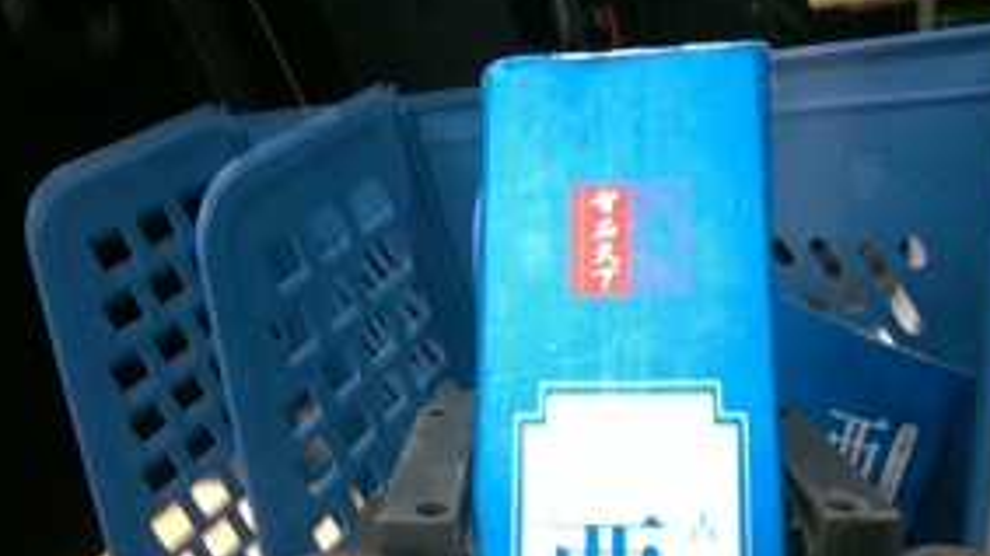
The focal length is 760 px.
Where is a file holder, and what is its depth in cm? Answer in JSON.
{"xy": [327, 344], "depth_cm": 21.7}
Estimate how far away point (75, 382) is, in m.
0.24
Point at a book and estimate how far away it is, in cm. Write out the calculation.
Location: (620, 326)
Edge pixels: (476, 435), (773, 427)
Span in the image = sqrt((773 - 476)^2 + (435 - 427)^2) = 297 px
True span ≈ 3.1 cm
Depth = focal length * true span / span in the image = 760 * 3.1 / 297 = 7.9 cm
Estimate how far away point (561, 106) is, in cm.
8.3
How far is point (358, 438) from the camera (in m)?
0.24
